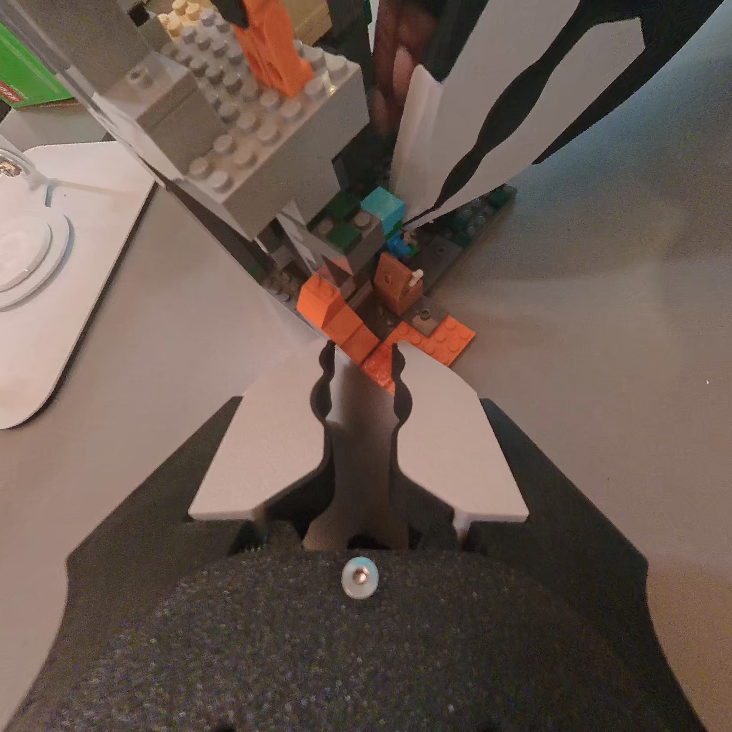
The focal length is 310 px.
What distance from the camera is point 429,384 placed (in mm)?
100

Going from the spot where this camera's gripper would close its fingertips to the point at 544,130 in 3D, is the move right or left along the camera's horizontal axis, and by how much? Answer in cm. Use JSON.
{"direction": "right", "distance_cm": 6.7}

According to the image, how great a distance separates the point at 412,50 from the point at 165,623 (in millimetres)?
159

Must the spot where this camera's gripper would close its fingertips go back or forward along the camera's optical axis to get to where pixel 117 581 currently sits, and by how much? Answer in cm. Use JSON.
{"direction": "back", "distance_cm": 9.3}

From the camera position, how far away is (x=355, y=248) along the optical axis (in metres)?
0.091

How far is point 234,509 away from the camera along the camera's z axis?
62 millimetres

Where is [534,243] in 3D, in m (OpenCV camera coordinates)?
(0.087, -0.063, 0.157)

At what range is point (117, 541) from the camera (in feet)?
0.185

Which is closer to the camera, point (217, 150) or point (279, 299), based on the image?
point (217, 150)

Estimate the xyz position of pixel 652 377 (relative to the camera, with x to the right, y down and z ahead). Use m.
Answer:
(0.120, 0.005, 0.129)

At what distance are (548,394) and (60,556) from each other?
0.246m

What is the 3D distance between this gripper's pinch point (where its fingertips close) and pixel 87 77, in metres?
0.110

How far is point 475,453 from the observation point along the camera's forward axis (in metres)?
0.076

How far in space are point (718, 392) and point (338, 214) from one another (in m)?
0.162

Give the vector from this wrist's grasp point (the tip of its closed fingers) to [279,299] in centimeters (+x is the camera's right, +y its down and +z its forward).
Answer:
(-4.5, -2.6, 2.0)

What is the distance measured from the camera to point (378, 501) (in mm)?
134

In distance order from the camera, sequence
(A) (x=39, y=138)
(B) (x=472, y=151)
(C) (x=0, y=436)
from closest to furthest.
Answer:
(B) (x=472, y=151)
(C) (x=0, y=436)
(A) (x=39, y=138)

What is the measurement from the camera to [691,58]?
174mm

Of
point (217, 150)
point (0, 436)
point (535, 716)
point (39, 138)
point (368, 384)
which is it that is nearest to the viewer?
point (535, 716)

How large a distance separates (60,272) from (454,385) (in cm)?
27.2

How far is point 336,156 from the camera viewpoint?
9.1 centimetres

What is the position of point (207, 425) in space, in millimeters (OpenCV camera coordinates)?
(-42, 16, 82)

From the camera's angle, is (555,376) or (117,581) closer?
(117,581)

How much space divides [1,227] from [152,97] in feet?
0.924

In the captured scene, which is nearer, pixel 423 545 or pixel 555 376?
pixel 423 545

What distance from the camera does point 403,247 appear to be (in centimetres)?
14.0
